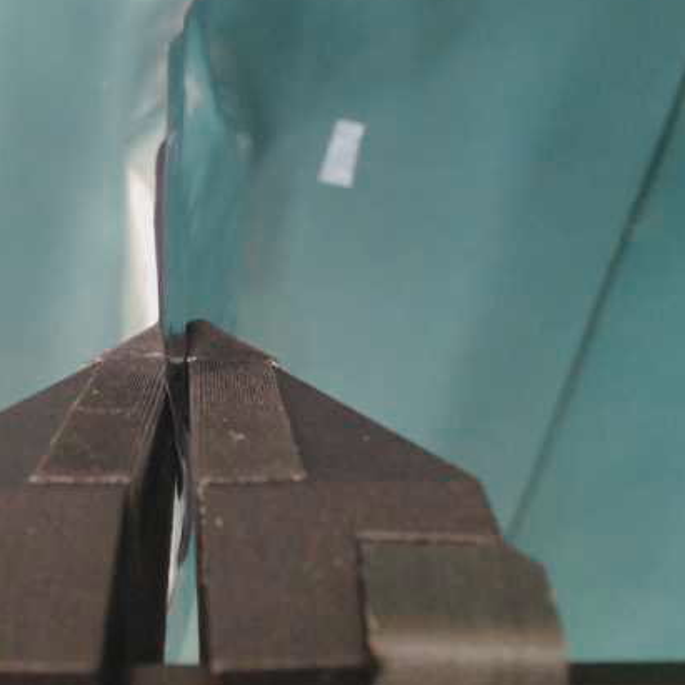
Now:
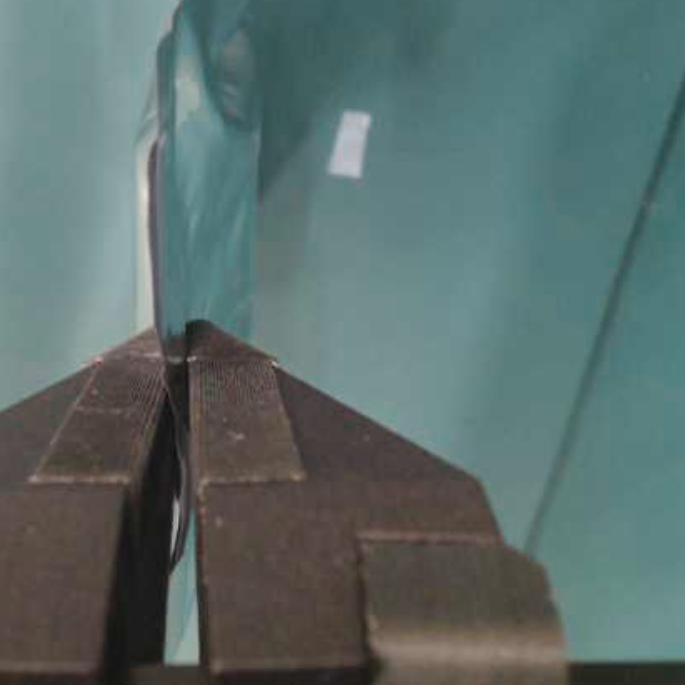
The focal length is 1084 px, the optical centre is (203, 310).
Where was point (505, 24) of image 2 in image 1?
[497, 34]
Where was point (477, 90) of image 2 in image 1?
[467, 99]
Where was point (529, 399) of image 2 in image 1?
[510, 409]
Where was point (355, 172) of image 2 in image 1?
[346, 181]
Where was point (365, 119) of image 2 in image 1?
[359, 129]
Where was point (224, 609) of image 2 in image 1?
on the gripper
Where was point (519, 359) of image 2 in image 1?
[501, 369]
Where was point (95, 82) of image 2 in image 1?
[85, 78]
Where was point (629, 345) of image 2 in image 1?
[611, 359]
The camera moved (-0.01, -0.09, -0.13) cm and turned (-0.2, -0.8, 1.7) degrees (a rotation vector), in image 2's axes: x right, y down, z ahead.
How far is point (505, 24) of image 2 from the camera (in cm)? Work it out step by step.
Match in image 1: (497, 34)
Lens distortion: small
Corrected for the turn = (497, 34) rotated by (0.2, 0.8, -1.7) degrees = (505, 20)
Shift in y = 20 − 24 = -4 px, too small to triangulate
Depth ≈ 29.4 cm
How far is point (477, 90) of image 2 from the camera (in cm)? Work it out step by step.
Match in image 1: (467, 99)
Lens distortion: small
Corrected for the turn = (467, 99) rotated by (0.2, 0.8, -1.7) degrees = (477, 86)
Shift in y = 86 − 90 = -4 px, too small to triangulate
Depth ≈ 30.1 cm
